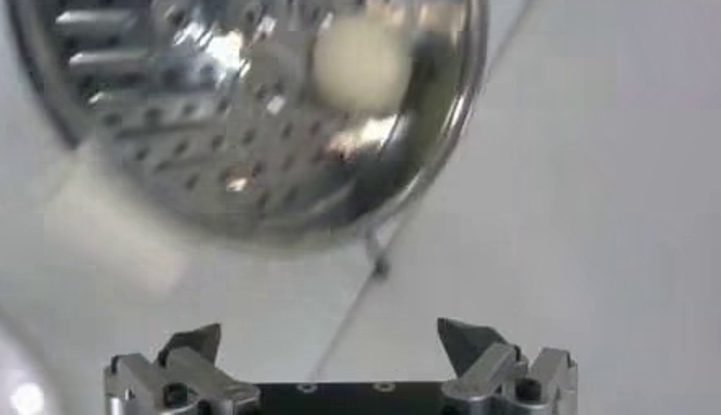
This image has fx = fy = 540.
Camera-wise, the spot at pixel (142,132) or the spot at pixel (384,310), which is closer? spot at pixel (142,132)
Is the spot at pixel (217,153) at a shallower depth than the spot at pixel (541,324)? Yes or no? yes
What's the camera depth reading for the spot at pixel (645,386), in inches? Just the number. 15.8
Is distance camera to the spot at pixel (306,373) smaller than 10 in? Yes or no? no
What distance is the spot at pixel (59,303) from the camera at, in inches? Just the number. 16.8
